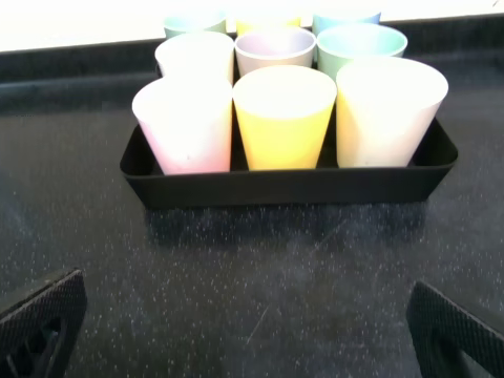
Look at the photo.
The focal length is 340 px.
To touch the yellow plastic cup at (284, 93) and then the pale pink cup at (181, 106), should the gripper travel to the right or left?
Left
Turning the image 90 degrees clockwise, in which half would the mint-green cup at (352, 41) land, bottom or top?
Bottom
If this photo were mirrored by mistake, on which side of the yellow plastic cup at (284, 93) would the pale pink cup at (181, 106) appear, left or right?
Right
